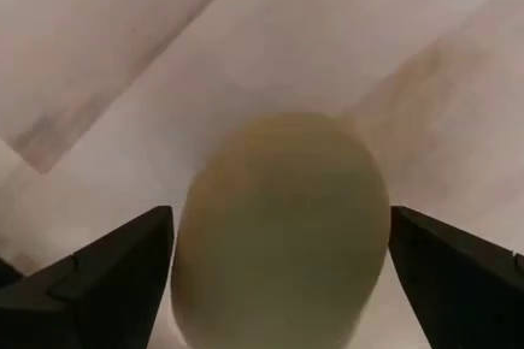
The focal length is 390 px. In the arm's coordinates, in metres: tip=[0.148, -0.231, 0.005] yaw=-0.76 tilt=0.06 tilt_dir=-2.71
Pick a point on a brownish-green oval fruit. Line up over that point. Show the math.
Brownish-green oval fruit: pixel (281, 234)
Going straight down, the gripper lands at: (283, 227)
Error right in the image ≈ -0.002 m
Error up in the image ≈ 0.009 m
Image right, in the arm's axes = (cos(yaw), sin(yaw)) = (cos(-0.76), sin(-0.76)) = (0.725, -0.689)
Image up, in the arm's axes = (-sin(yaw), cos(yaw)) = (0.689, 0.725)
Move = error right × image right + error up × image up = -0.002 × (0.725, -0.689) + 0.009 × (0.689, 0.725) = (0.005, 0.008) m
Target = tip + move = (0.148, -0.231) + (0.005, 0.008) = (0.153, -0.223) m
Length of the move = √(0.005² + 0.008²) = 0.009 m
Lined up before the move (within 0.02 m)? 0.009 < 0.02, so yes
